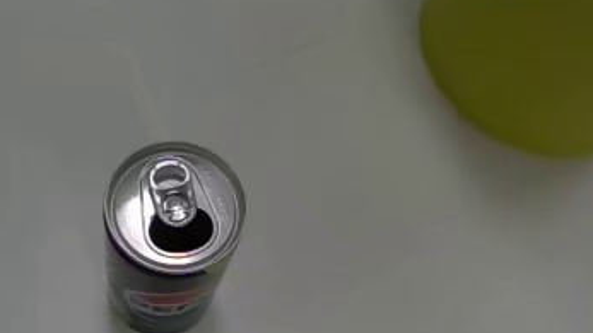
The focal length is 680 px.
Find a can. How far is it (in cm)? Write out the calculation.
Position in the image: (170, 226)
Edge pixels: (106, 239), (238, 239)
Span in the image = 238 - 106 = 132 px
True span ~ 4.6 cm
Distance = focal length * true span / span in the image = 680 * 4.6 / 132 = 23.7 cm
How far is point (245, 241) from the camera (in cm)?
34.4
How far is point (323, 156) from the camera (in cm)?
37.3
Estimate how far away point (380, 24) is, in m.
0.42
